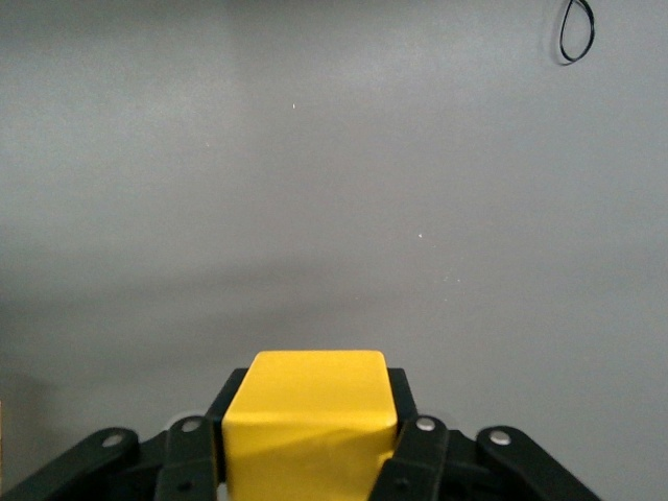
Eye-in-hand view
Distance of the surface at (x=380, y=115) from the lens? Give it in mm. 506 mm.
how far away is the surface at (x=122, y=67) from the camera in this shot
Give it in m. 0.496 m.
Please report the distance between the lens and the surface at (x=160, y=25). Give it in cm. 48.3 cm.
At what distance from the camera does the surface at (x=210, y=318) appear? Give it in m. 0.589 m.
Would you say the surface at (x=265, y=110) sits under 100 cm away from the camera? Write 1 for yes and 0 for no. 1
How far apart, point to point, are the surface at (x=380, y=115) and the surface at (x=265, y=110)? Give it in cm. 14.4 cm.
